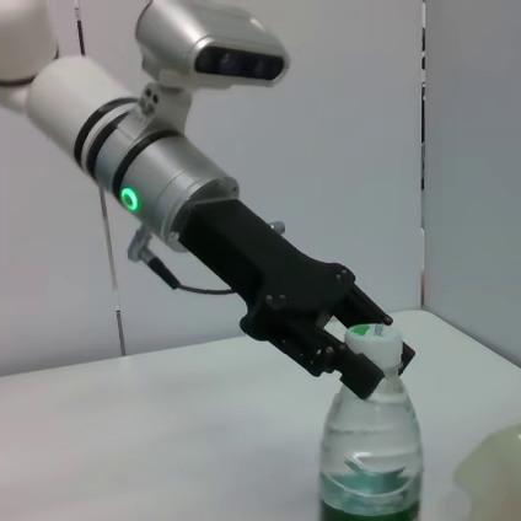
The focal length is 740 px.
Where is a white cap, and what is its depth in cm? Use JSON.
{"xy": [370, 356], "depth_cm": 44.0}
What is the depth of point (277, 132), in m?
0.900
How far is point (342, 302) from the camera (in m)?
0.466
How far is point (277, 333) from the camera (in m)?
0.434
